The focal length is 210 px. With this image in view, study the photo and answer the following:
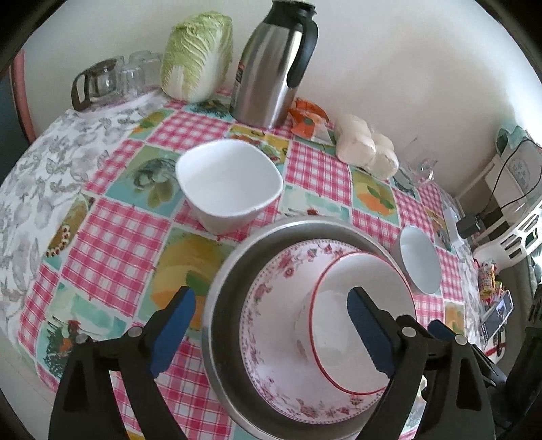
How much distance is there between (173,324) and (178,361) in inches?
4.93

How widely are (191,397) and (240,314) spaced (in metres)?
0.11

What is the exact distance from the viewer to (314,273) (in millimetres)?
213

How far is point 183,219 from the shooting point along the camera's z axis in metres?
0.24

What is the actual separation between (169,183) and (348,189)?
295 mm

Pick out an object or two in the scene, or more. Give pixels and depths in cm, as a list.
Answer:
- square white bowl [229,182]: 27.6 cm

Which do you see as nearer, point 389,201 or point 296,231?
point 296,231

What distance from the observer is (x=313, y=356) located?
110mm

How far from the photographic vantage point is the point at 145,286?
188mm

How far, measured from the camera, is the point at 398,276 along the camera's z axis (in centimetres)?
15.9

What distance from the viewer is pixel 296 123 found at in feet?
1.25

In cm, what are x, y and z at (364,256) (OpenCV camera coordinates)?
(7.9, 2.0, 16.0)

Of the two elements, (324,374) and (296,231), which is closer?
(324,374)

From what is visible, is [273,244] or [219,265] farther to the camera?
[219,265]

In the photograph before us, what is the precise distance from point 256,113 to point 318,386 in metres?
0.43

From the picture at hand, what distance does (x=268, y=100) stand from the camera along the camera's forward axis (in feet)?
1.09

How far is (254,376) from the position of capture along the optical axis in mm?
129

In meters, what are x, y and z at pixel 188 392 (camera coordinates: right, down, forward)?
(-0.078, 0.155, 0.145)
